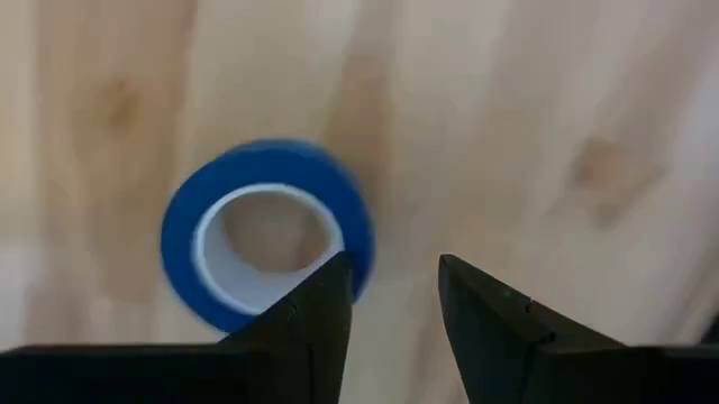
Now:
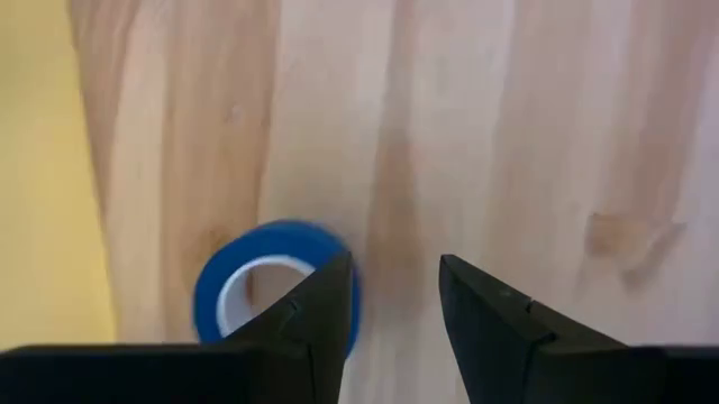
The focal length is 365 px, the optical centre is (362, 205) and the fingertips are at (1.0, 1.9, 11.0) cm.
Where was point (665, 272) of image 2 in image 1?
[639, 211]
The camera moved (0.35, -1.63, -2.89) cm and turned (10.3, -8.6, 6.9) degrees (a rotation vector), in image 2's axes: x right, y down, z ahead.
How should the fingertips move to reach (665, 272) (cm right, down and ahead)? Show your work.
Same point in image 1: (639, 211)
Lens distortion: small
Corrected for the turn = (639, 211) rotated by (-10.3, 8.6, -6.9) degrees = (744, 241)
Parallax in x = 744 − 665 = 79 px
Pixels from centre = 744 − 362 = 382 px
Depth = (focal length × move right − pixels from centre × move ahead) ÷ parallax = (365 × 0.35 − 382 × (-2.89)) ÷ 79 = (127.75 − (-1103.98)) ÷ 79 = 1231.73 ÷ 79 = 15.6 cm
Right of the camera ≈ 13.1 cm
Down from the camera ≈ 2.9 cm
From the fingertips = (right, down, depth) − fingertips = (13.1, 2.9, 15.6) − (1.0, 1.9, 11.0) = (12.1, 1.0, 4.6) cm
Is that point where the fingertips would close? no
